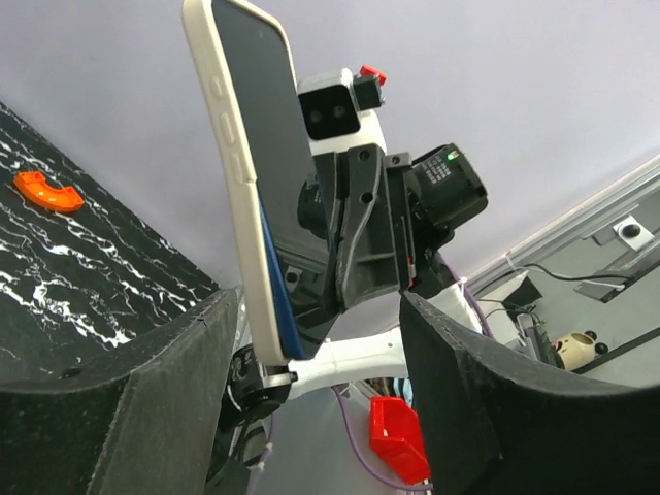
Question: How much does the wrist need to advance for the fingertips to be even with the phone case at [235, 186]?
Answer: 3.4 centimetres

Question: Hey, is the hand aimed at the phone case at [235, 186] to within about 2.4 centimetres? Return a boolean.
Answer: false

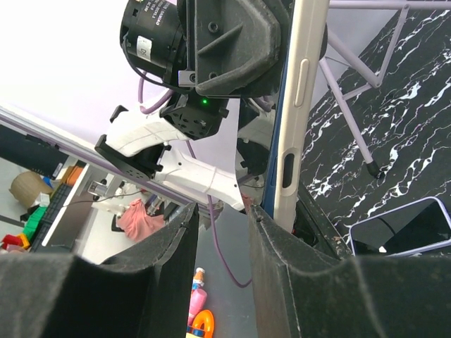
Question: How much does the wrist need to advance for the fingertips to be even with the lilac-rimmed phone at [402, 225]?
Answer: 13.9 centimetres

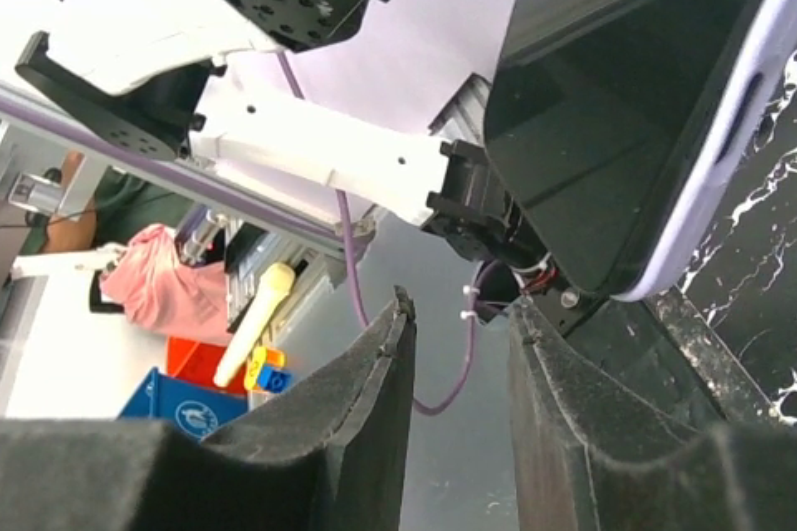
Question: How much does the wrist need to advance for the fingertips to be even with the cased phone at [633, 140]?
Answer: 1.5 centimetres

